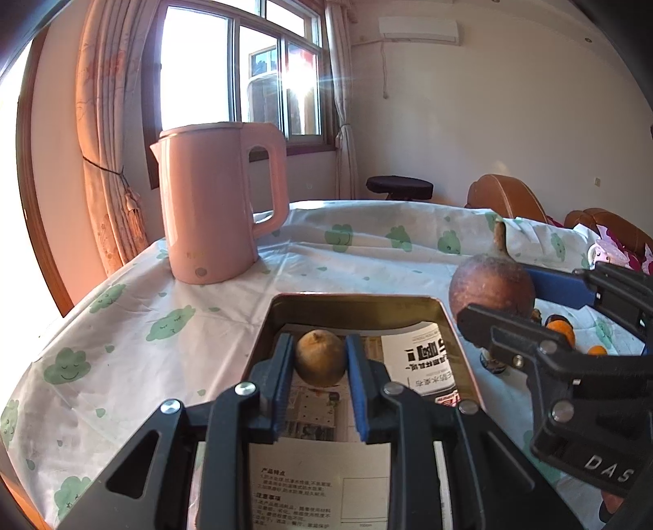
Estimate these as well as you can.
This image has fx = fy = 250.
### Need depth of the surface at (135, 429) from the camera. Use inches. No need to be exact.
Along the camera's viewing axis, the surface at (135, 429) is 5 inches out.

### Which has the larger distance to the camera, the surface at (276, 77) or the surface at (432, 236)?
Of the two, the surface at (276, 77) and the surface at (432, 236), the farther is the surface at (276, 77).

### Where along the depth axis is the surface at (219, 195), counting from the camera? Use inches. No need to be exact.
The surface at (219, 195) sits 11 inches from the camera.

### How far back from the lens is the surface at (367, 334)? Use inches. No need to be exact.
The camera sees the surface at (367, 334) at a depth of 9 inches.

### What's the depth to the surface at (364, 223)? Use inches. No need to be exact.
The distance from the camera to the surface at (364, 223) is 16 inches.

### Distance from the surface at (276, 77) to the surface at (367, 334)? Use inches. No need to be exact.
Straight-line distance, the surface at (367, 334) to the surface at (276, 77): 76 inches.

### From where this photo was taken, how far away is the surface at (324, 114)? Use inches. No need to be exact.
The estimated depth of the surface at (324, 114) from the camera is 75 inches.

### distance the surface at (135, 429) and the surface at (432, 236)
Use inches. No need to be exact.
The actual distance between the surface at (135, 429) and the surface at (432, 236) is close to 18 inches.

